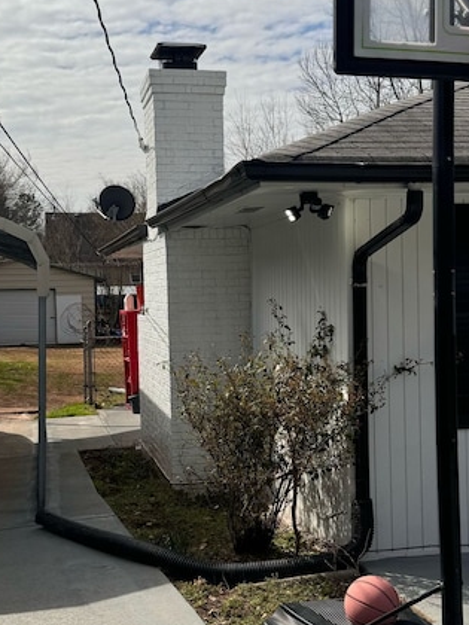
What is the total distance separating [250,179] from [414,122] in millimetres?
1829

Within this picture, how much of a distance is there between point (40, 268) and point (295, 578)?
377 cm

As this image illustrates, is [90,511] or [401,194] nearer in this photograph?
[401,194]

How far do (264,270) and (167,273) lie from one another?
108 cm

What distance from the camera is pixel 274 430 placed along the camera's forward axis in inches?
243

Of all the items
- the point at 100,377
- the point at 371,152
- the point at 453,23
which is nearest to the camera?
the point at 453,23

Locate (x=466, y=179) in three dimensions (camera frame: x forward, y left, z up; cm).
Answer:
(560, -139, 79)

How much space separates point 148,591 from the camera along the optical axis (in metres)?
5.89

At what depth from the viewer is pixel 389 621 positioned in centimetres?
455

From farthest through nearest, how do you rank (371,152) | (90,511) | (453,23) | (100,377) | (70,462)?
(100,377) > (70,462) > (90,511) > (371,152) > (453,23)

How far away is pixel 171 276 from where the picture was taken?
356 inches

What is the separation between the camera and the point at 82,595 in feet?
19.3

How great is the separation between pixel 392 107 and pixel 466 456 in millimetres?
2747

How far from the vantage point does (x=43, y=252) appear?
830 centimetres

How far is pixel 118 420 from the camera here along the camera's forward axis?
14.3 m

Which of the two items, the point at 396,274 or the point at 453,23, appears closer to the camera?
the point at 453,23

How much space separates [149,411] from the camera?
35.5 ft

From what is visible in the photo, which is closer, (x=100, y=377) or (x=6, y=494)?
(x=6, y=494)

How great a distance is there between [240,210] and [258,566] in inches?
121

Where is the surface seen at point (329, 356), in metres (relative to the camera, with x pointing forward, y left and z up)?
(6.43, -0.66, -0.30)

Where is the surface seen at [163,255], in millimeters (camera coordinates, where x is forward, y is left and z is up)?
(9408, 717, 573)

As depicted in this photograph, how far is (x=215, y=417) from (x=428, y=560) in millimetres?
1704

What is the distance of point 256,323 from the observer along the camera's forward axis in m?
8.87
